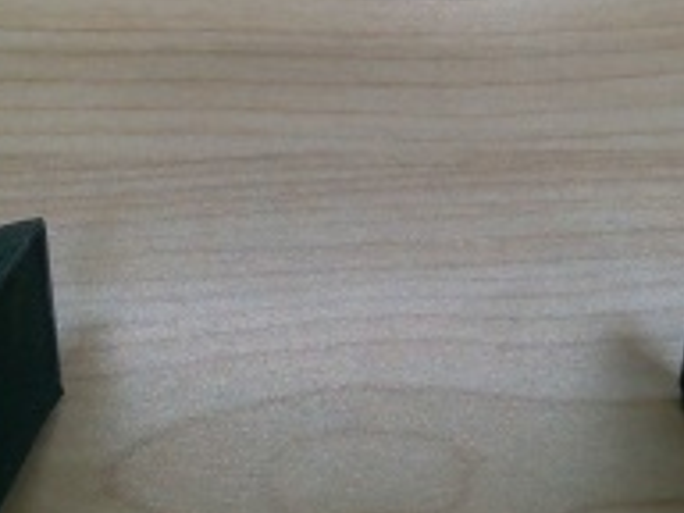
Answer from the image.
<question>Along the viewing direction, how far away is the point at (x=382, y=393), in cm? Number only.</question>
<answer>10</answer>
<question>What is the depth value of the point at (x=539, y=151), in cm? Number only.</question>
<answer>12</answer>
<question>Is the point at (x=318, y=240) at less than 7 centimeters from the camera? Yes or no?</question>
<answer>no</answer>
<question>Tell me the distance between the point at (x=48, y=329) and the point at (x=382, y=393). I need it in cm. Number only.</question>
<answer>4</answer>
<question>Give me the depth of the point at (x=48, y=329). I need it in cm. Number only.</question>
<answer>8</answer>
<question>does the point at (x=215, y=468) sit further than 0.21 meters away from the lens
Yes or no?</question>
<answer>no</answer>
